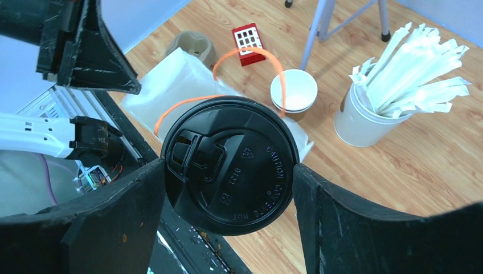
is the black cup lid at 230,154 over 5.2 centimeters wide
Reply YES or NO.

YES

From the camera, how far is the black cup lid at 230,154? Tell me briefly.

The black cup lid at 230,154 sits 0.142 meters from the camera.

